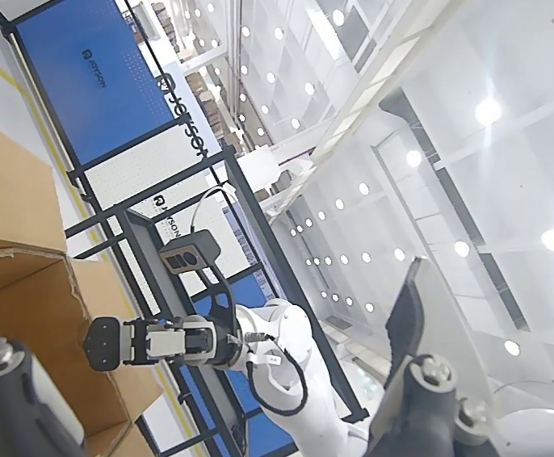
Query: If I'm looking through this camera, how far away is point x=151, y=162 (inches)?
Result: 126 in
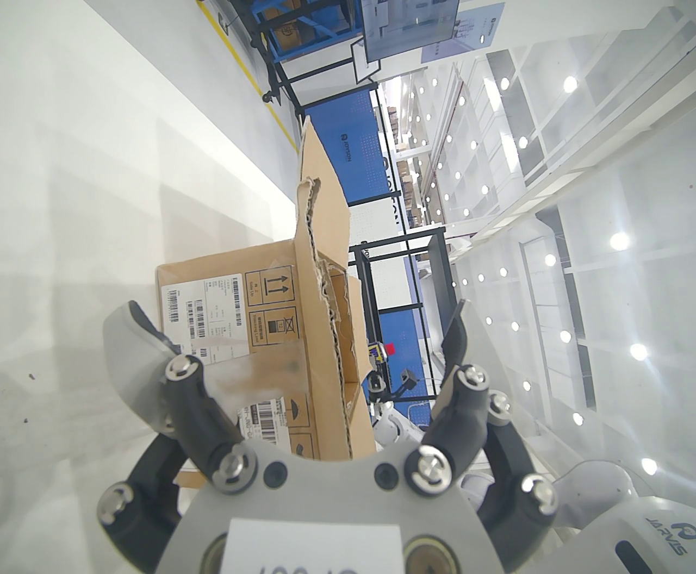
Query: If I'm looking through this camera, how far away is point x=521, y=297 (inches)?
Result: 194 in
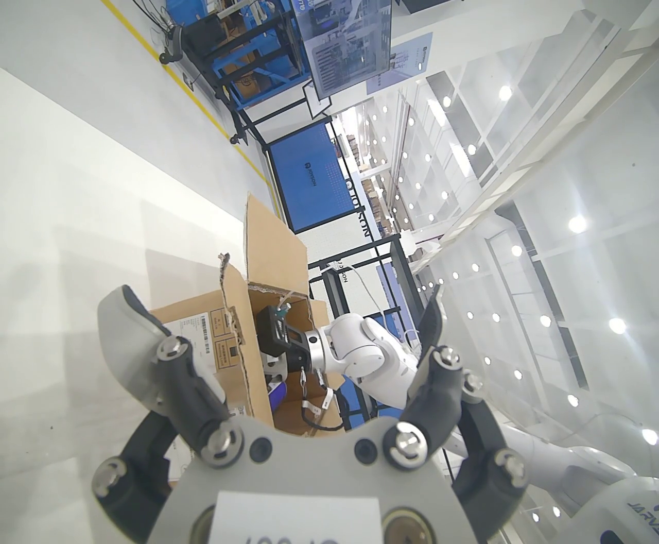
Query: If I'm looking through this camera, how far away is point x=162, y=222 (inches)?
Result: 16 in
